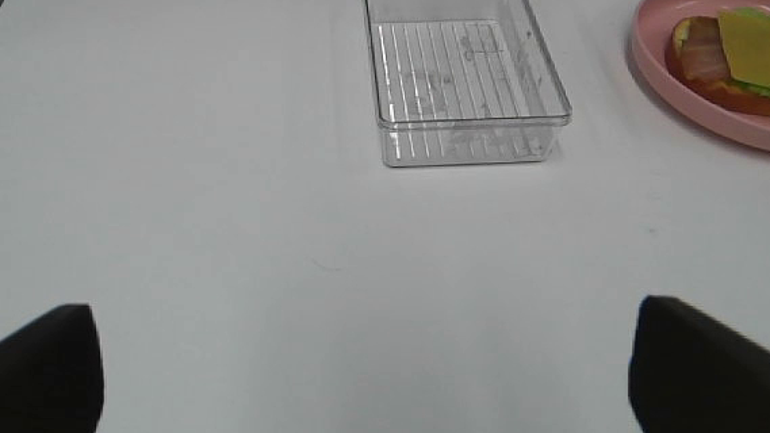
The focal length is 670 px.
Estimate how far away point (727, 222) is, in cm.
45.4
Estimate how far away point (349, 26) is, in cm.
59.1
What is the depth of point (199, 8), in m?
0.601
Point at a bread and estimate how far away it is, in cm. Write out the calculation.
Position in the image: (694, 49)
Endpoints: (675, 27), (761, 114)
Size in the image = √((761 - 675)² + (114 - 27)²) = 122 px
Real size ≈ 10.1 cm
Depth = focal length · real size / size in the image = 670 · 10.1 / 122 = 55.5 cm
